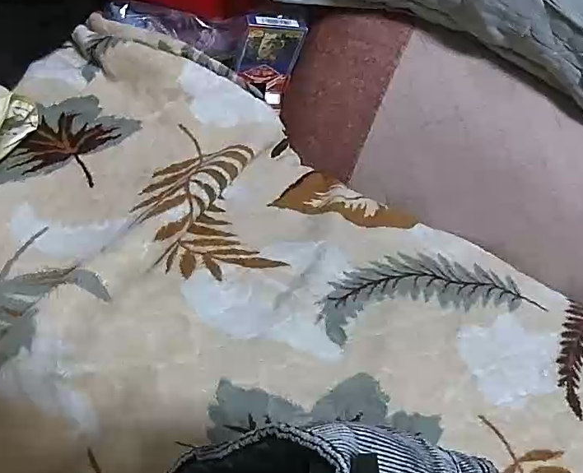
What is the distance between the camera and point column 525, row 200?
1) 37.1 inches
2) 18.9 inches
2) 18.9 inches
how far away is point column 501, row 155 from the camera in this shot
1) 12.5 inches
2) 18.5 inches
2) 18.5 inches
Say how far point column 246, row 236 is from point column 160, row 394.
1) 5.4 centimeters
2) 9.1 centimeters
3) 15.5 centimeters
3) 15.5 centimeters
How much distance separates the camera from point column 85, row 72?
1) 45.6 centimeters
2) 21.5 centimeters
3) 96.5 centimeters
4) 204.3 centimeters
1) 45.6 centimeters
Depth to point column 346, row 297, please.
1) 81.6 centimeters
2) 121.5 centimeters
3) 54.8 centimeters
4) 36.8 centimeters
4) 36.8 centimeters
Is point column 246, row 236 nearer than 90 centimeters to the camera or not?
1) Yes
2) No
1) Yes
